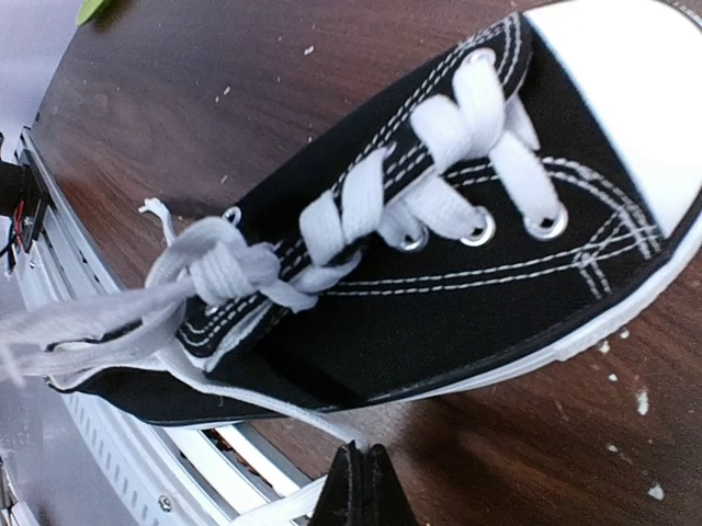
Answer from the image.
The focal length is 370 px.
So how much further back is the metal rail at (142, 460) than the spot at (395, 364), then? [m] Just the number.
0.08
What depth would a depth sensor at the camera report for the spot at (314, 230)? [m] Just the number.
0.07
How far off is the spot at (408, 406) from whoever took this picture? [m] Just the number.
0.11
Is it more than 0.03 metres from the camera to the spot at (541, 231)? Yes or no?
Yes
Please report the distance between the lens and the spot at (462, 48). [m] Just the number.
0.08
